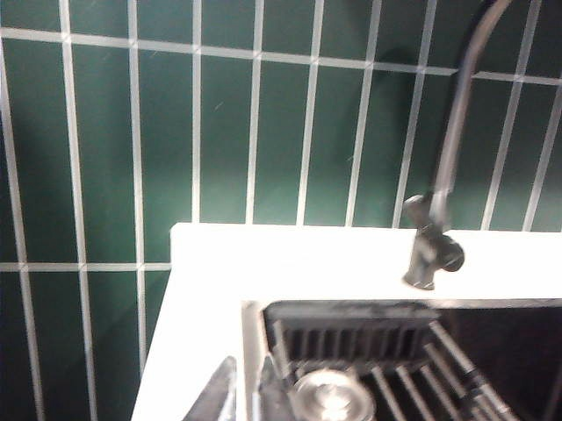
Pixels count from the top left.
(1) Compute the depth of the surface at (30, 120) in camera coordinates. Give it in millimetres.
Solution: 504mm.
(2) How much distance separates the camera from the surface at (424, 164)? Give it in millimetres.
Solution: 610mm.
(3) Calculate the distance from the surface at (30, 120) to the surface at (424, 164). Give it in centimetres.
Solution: 54.5cm.
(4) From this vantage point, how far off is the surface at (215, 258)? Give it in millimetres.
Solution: 589mm.
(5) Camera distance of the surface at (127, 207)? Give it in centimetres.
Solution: 55.4cm.
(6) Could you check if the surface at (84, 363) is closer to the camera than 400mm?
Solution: No.
